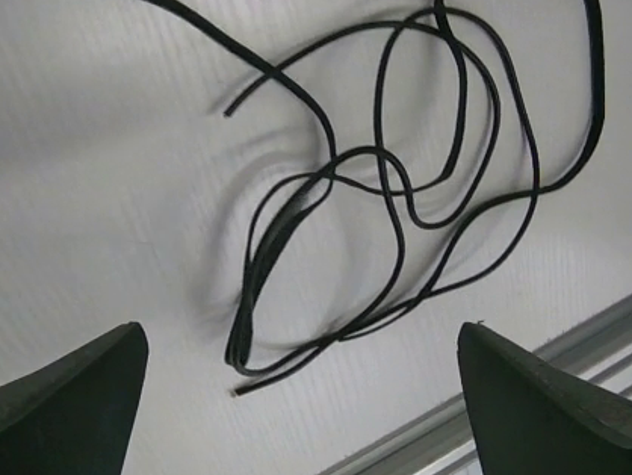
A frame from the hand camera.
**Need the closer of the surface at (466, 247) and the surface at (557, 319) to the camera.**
The surface at (466, 247) is closer to the camera.

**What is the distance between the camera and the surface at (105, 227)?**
Estimated at 9.0 inches.

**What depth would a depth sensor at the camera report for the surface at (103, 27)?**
8.2 inches from the camera.

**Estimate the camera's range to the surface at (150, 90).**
The depth is 8.7 inches.

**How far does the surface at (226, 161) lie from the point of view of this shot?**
Looks like 9.5 inches.

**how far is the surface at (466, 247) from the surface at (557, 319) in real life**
About 3.9 inches, straight-line.

